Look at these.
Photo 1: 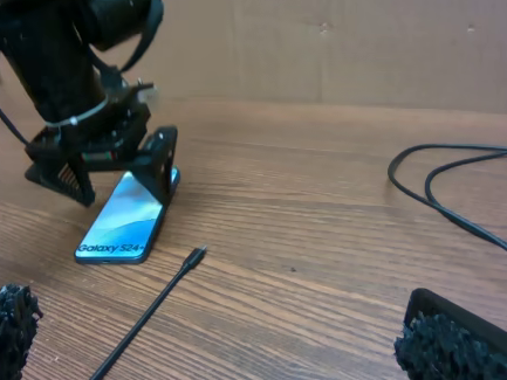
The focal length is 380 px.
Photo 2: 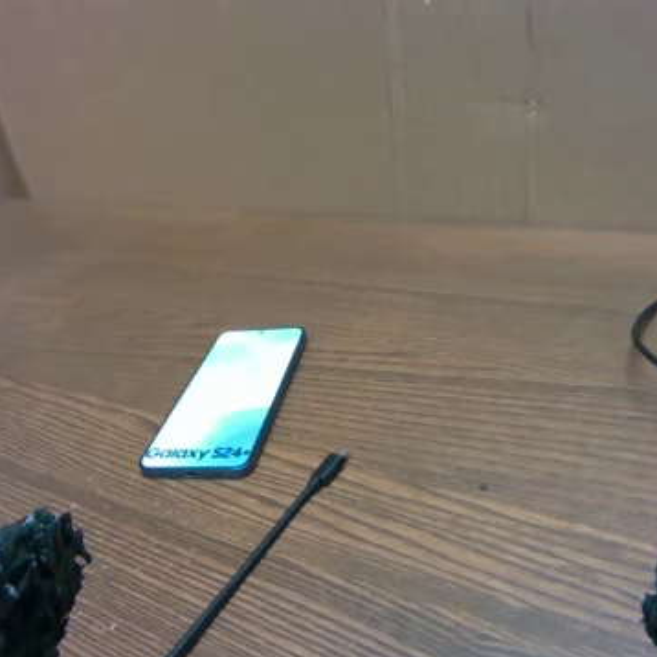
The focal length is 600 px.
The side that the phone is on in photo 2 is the left.
